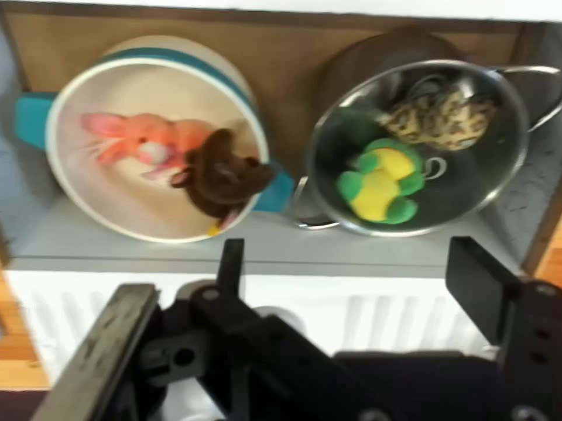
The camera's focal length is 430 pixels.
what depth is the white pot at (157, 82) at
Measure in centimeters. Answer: 26.9 cm.
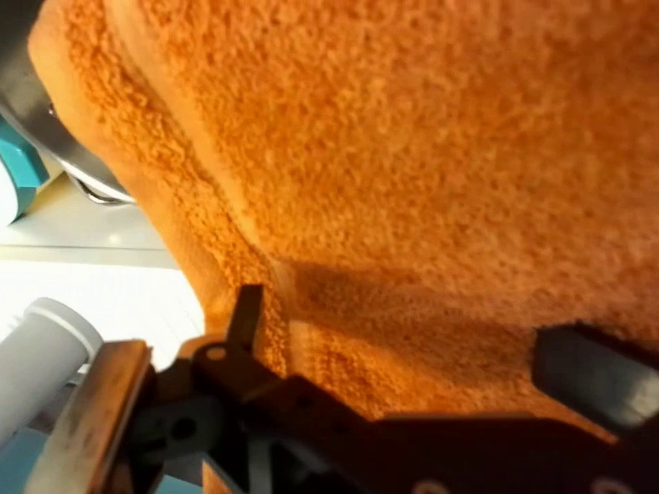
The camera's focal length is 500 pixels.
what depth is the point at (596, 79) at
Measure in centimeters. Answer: 9.3 cm.
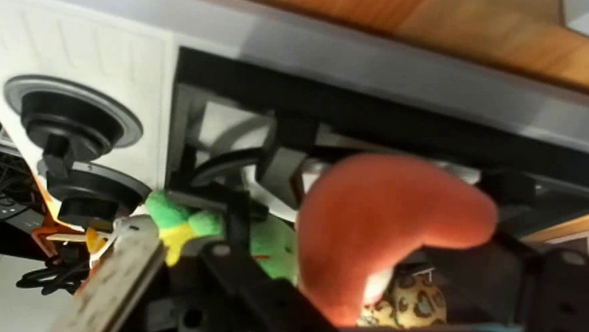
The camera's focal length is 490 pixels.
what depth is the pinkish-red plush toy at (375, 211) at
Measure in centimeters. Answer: 13.1 cm.
